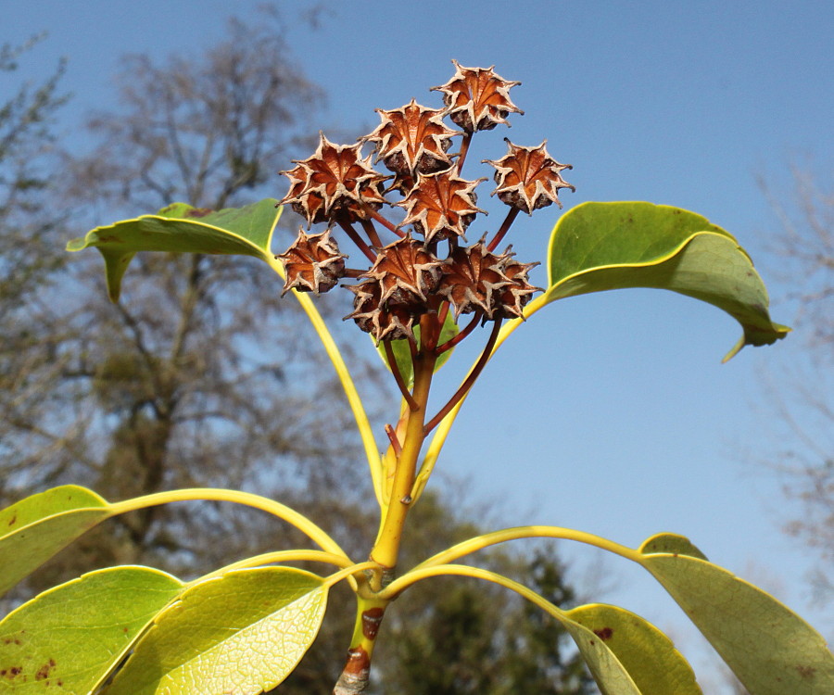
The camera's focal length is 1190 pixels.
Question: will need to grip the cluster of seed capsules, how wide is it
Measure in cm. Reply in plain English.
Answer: 3 centimetres or so.

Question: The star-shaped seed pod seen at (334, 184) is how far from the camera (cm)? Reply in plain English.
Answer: Approximately 12 centimetres.

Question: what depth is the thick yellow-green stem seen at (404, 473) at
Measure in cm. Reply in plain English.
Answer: 12 centimetres.

